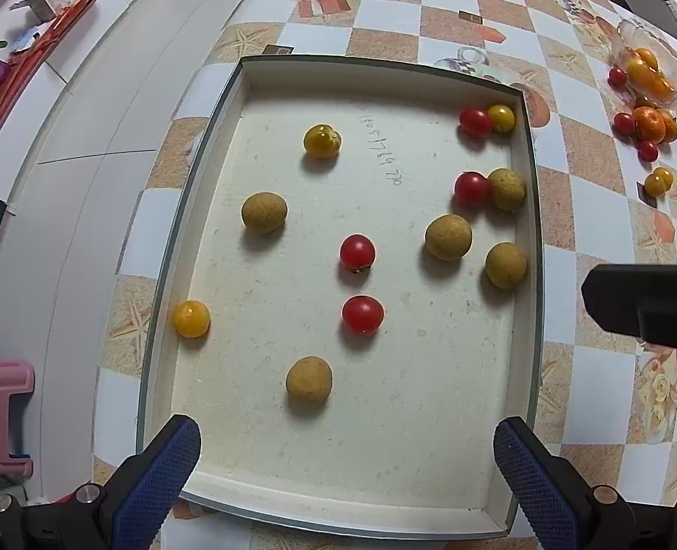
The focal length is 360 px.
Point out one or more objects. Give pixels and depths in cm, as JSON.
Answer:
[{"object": "tray", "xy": [371, 511], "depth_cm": 16.9}]

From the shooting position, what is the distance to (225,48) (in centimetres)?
27.1

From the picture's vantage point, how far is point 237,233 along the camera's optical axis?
0.720 feet

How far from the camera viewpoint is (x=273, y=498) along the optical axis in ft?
0.557

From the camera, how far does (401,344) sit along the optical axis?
7.74 inches

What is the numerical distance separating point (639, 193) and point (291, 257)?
0.297 m

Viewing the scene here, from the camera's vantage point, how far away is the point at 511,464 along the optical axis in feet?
0.285

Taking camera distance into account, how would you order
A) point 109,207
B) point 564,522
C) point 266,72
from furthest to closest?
point 109,207, point 266,72, point 564,522

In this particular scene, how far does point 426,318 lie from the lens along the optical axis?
20.0 centimetres

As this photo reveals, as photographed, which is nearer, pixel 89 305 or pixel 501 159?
pixel 501 159

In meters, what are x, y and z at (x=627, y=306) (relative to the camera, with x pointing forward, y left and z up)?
(0.067, -0.072, -0.005)

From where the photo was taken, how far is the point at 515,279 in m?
0.187

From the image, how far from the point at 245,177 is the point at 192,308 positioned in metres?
0.095

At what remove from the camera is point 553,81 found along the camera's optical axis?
0.844 ft

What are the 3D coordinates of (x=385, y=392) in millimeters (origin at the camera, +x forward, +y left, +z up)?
(190, -26, -66)

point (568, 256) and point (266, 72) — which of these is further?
point (266, 72)

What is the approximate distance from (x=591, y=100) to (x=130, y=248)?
421 millimetres

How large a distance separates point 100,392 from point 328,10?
1.283 ft
